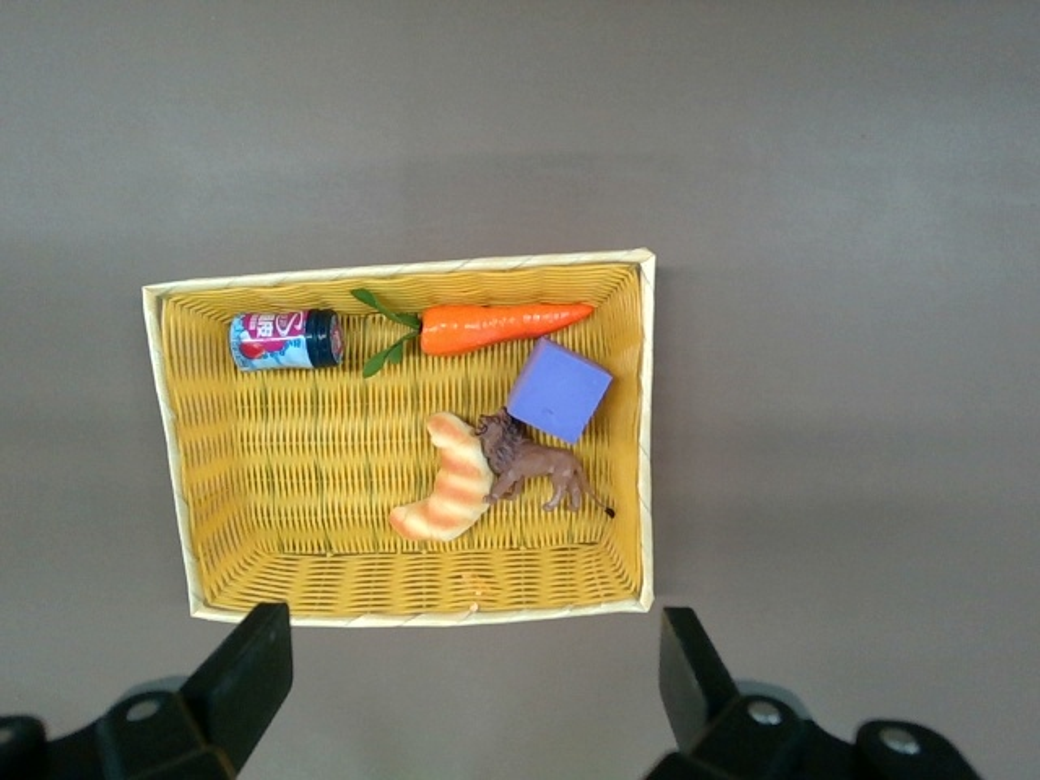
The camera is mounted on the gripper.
Before I do anything, I need to know how wide the yellow basket is. In metres, please. Roughly is fine.
Answer: Close to 0.38 metres.
0.028 metres wide hole, the purple block pass or not
Answer: Nope
The yellow basket is how far from the camera? In metres, please. Roughly is fine.
Answer: Maybe 0.56 metres.
What's the z-distance of the purple block from the camera? In metres, please. Roughly is fine.
Answer: That's 0.48 metres.
Camera-to-brown animal toy located at (517, 459) range? In metres, please. Roughly is fine.
Answer: The camera is 0.52 metres from the brown animal toy located at (517, 459).
